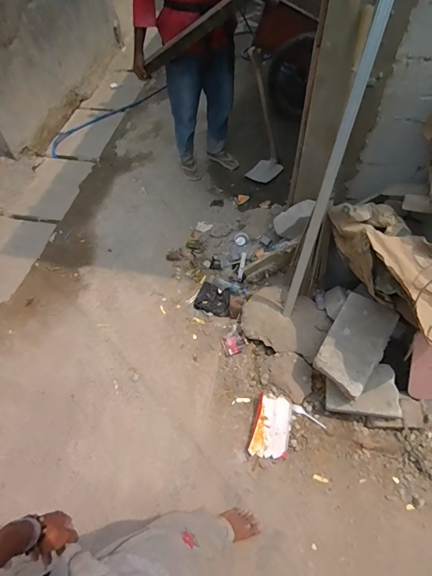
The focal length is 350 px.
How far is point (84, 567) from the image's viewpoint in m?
0.489

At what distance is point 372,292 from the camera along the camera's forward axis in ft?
4.202

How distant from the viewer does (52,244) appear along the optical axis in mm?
1885

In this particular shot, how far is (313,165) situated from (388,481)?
1.276 meters

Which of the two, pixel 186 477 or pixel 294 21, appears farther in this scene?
pixel 294 21

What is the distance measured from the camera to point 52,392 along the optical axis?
58.03 inches

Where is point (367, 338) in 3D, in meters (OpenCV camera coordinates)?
(0.568, 0.189, 1.329)

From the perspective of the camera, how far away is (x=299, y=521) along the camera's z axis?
1255 mm

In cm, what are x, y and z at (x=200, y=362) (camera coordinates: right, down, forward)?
(-6.7, 32.5, 155.3)

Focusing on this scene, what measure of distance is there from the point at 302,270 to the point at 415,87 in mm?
725

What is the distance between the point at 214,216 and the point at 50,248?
0.890m

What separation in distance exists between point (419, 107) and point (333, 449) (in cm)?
128.5

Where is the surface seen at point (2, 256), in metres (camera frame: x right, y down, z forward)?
(-1.082, -0.161, 1.800)

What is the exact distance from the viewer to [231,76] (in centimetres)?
182.1

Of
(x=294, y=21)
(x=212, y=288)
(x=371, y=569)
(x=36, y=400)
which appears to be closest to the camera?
(x=371, y=569)

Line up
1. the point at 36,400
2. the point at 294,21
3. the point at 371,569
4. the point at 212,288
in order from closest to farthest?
the point at 371,569, the point at 36,400, the point at 212,288, the point at 294,21

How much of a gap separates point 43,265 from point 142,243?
0.512 m

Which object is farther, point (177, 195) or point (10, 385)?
point (177, 195)

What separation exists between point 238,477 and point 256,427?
194 millimetres

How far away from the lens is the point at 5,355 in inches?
61.46

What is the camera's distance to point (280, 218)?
5.673 feet

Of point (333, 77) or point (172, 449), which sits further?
point (172, 449)

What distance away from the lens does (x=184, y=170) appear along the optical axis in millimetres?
2134
